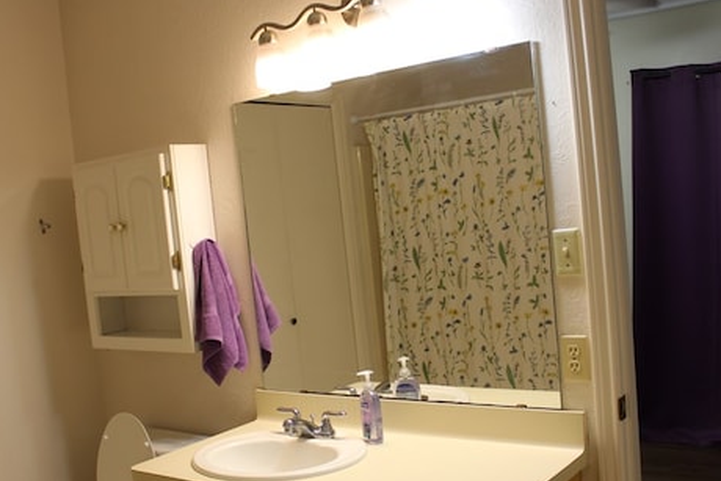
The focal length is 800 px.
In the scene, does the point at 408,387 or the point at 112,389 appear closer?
the point at 408,387

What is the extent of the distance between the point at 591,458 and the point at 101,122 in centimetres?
203

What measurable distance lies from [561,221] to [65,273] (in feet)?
6.11

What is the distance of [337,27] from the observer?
7.49 ft

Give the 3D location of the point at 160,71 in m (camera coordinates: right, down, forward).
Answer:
(-0.67, -0.56, 2.71)

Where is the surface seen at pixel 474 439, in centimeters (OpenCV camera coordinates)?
(30, 52, 208)

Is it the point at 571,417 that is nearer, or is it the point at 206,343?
the point at 571,417

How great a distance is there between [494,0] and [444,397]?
1037 millimetres

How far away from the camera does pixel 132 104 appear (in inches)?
110

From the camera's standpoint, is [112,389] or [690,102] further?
[690,102]

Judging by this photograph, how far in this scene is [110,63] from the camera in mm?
2854

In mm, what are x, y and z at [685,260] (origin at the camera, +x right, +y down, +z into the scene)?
(1669, 105, 4097)

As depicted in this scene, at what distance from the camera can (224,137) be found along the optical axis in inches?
101

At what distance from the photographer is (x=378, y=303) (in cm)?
228

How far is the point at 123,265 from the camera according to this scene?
2.63 metres

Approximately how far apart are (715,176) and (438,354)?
250 centimetres

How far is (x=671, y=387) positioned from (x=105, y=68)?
3.16 metres

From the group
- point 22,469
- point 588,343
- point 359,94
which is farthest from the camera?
point 22,469

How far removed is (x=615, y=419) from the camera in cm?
188

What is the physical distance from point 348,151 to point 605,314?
86 cm

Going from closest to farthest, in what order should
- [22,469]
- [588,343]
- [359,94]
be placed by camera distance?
[588,343], [359,94], [22,469]

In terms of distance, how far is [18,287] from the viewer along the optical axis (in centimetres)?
279

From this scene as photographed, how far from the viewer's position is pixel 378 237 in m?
2.26
